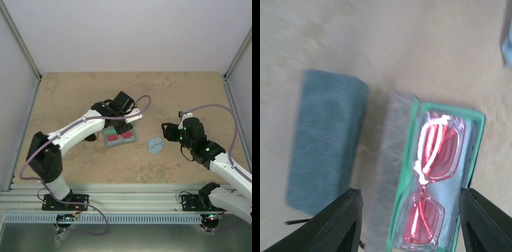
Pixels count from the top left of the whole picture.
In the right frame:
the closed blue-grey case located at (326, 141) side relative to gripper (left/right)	left
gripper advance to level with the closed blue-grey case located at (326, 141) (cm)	11.6
